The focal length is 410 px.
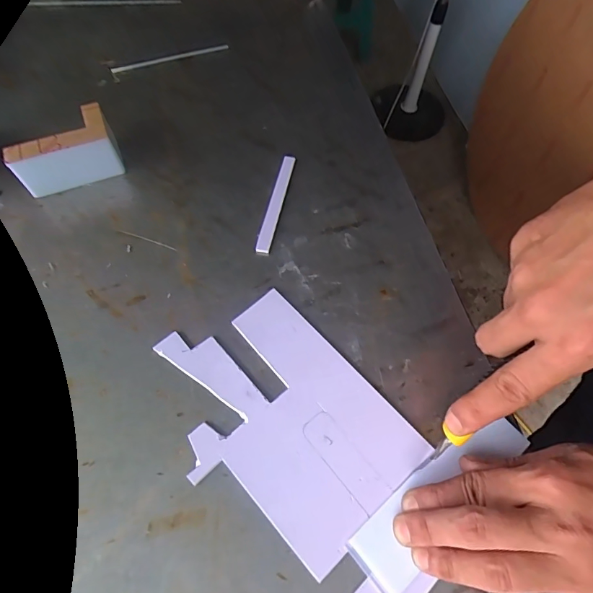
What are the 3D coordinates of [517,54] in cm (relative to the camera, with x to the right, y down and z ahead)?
(58.3, -63.9, 108.0)

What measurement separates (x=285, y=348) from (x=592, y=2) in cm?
116.2

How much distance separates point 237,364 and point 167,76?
0.35 m

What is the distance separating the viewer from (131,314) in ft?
1.05

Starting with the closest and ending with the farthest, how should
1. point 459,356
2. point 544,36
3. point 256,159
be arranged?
point 459,356 < point 256,159 < point 544,36

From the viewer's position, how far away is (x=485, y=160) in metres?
1.16

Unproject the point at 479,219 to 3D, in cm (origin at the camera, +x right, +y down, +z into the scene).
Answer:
(54.1, -22.8, 121.3)

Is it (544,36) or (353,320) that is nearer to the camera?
(353,320)

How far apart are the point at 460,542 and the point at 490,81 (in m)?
1.29

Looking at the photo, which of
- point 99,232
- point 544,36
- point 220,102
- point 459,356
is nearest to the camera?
point 459,356

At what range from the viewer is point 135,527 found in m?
0.25

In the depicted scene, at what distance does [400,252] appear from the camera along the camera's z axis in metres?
0.34

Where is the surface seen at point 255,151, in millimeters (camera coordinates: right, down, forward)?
(-40, -141, 397)

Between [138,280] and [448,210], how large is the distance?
118.2 cm

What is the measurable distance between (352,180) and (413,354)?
6.81 inches

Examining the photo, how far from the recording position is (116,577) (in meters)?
0.24

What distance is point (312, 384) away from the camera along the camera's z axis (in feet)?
0.96

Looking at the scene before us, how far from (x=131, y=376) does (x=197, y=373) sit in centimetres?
4.8

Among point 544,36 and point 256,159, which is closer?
point 256,159

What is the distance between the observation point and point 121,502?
0.26 metres

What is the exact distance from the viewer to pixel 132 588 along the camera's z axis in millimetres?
240

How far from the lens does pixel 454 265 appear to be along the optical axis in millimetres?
1240

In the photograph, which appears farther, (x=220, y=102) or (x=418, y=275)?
(x=220, y=102)
